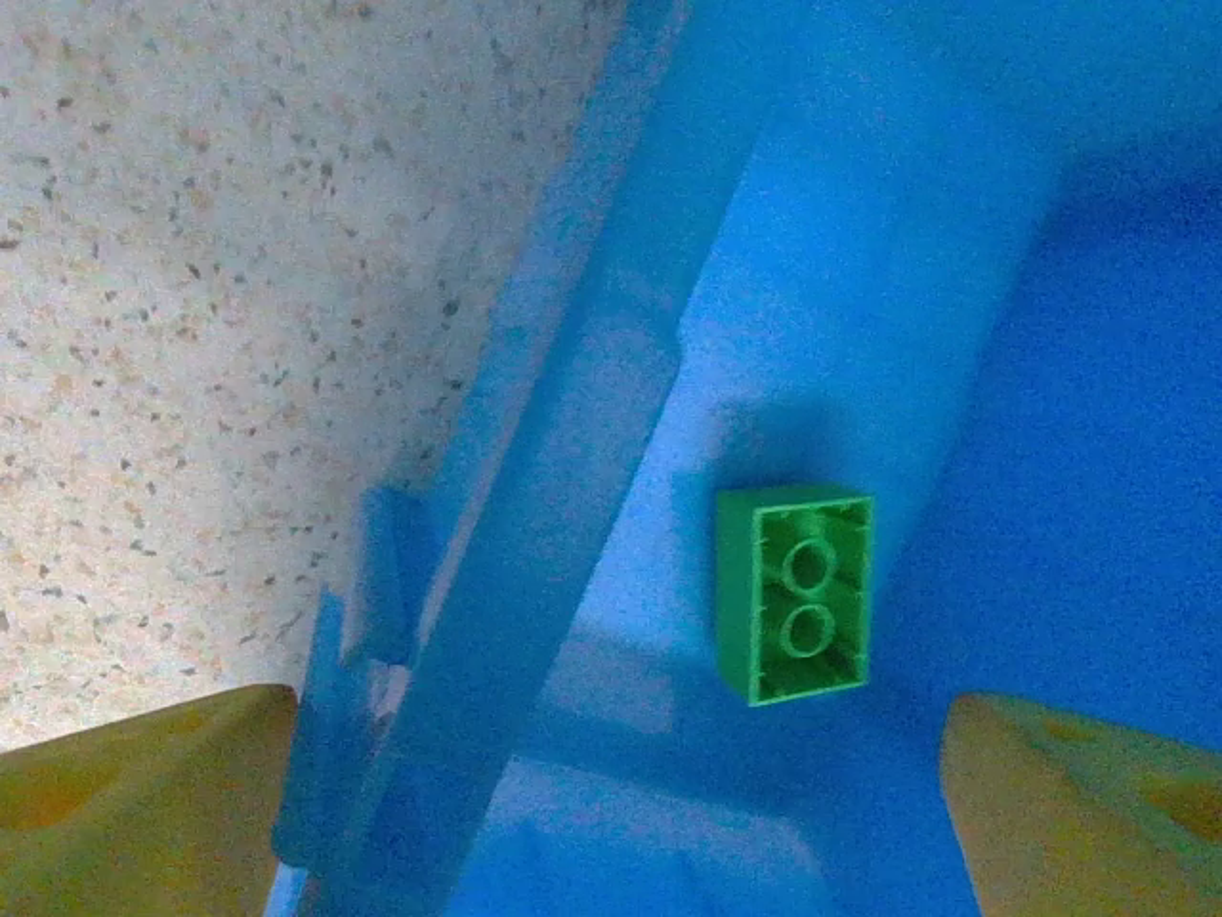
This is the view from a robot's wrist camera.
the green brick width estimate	1.4 inches
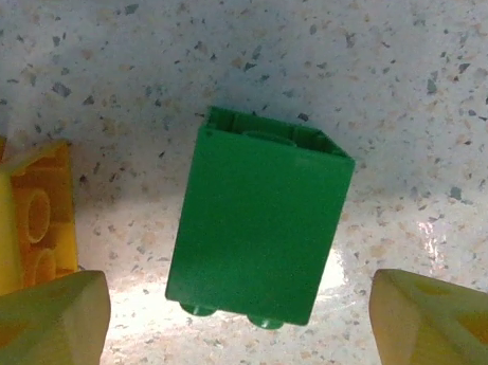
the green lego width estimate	1.2 inches
